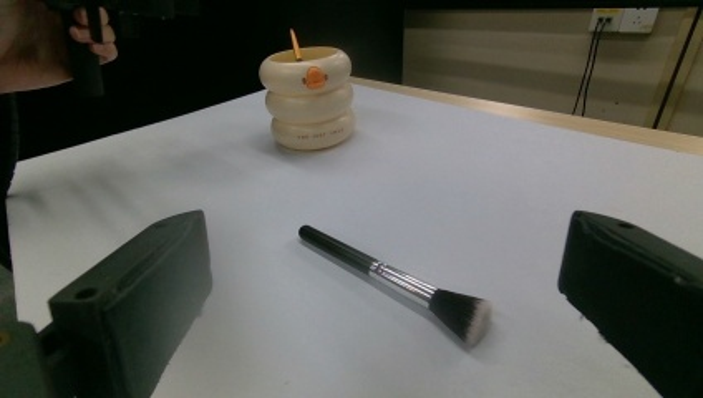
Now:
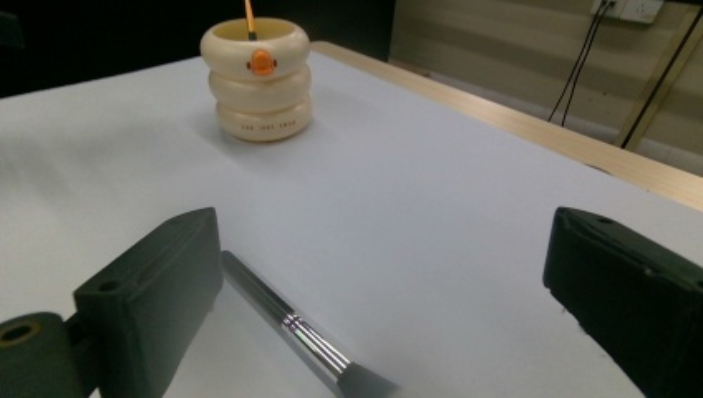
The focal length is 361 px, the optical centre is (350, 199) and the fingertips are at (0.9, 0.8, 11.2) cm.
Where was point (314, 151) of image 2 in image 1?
[362, 153]
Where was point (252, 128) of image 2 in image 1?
[307, 137]
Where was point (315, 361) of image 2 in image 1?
[404, 293]
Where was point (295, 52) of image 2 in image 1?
[340, 69]
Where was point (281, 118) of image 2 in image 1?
[331, 126]
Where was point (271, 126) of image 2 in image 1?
[323, 134]
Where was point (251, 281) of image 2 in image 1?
[334, 243]
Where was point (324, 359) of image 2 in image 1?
[412, 289]
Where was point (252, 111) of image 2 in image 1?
[306, 122]
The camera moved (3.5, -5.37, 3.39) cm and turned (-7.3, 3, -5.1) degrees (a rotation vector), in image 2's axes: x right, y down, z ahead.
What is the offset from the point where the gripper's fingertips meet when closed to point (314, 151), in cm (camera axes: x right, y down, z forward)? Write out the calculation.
Match in image 1: (362, 153)
Lens distortion: small
Corrected for the turn = (362, 153) rotated by (7.3, -3, 5.1) degrees = (349, 106)
Parallax in y = 106 - 151 = -45 px
Pixels from centre = 106 - 199 = -93 px
Depth = (focal length * move down - pixels from centre * move ahead) / parallax = (361 * (-5.37) - (-93) * 3.39) / (-45) = (-1938.57 - (-315.27)) / (-45) = -1623.3 / (-45) = 36.1 cm
Right of the camera = (x - centre x) * depth / focal length = (314 - 350) * 36.1 / 361 = -3.6 cm
Down from the camera = (y - centre y) * depth / focal length = (151 - 199) * 36.1 / 361 = -4.8 cm
Offset = (right, down, depth) - fingertips = (-3.6, -4.8, 36.1) - (0.9, 0.8, 11.2) = (-4.5, -5.6, 24.9) cm
Between the fingers? no
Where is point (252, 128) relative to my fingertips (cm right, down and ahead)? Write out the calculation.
Match in image 1: (307, 137)
Lens distortion: small
Corrected for the turn = (307, 137) rotated by (7.3, -3, 5.1) degrees = (294, 83)
Parallax in y = 83 - 128 = -45 px
Pixels from centre = 83 - 199 = -116 px
Depth = (focal length * move down - pixels from centre * move ahead) / parallax = (361 * (-5.37) - (-116) * 3.39) / (-45) = (-1938.57 - (-393.24)) / (-45) = -1545.33 / (-45) = 34.3 cm
Right of the camera = (x - centre x) * depth / focal length = (252 - 350) * 34.3 / 361 = -9.3 cm
Down from the camera = (y - centre y) * depth / focal length = (128 - 199) * 34.3 / 361 = -6.7 cm
Offset = (right, down, depth) - fingertips = (-9.3, -6.7, 34.3) - (0.9, 0.8, 11.2) = (-10.2, -7.5, 23.1) cm
Between the fingers? no
